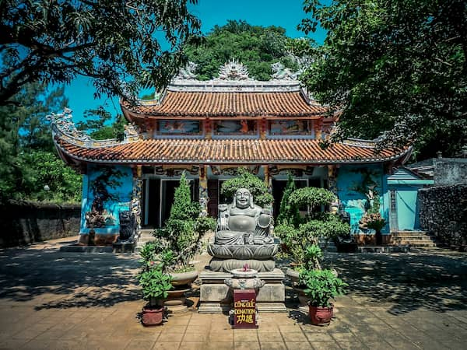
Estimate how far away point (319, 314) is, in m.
4.242
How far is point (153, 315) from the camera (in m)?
4.227
